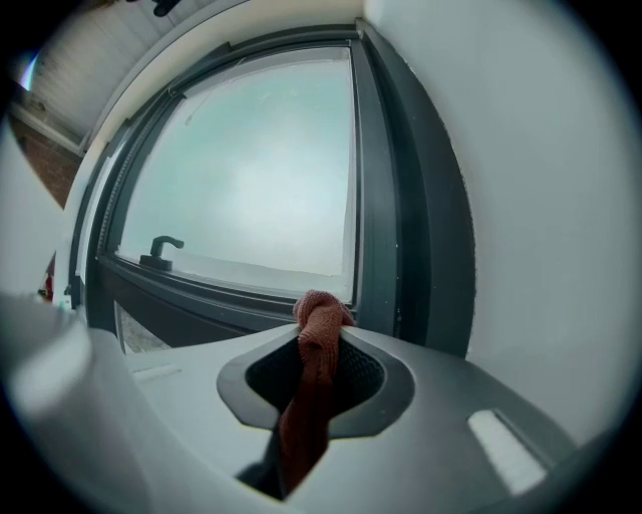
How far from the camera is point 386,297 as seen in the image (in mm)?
115

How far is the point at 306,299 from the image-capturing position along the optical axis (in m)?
0.097

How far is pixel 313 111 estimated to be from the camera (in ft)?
0.870

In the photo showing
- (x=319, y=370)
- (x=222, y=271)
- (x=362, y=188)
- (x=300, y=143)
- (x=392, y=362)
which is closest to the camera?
(x=392, y=362)

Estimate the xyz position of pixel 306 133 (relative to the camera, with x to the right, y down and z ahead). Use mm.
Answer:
(-29, -236, 256)

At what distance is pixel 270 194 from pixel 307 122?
7.19 inches

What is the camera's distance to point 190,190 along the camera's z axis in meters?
0.265

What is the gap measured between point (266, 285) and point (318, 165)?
0.216 m

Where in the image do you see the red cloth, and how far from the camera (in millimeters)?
(313, 351), 81 millimeters

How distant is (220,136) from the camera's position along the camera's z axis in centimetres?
28.4

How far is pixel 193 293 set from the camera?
0.516 ft

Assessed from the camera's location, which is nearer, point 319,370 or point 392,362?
point 392,362

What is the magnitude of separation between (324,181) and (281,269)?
0.157 metres

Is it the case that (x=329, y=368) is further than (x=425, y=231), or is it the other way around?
(x=425, y=231)

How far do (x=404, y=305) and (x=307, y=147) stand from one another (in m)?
0.292

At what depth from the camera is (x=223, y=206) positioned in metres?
0.247

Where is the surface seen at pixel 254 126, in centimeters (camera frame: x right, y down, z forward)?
(-15.3, -28.7, 27.4)

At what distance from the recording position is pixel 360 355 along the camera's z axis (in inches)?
2.55
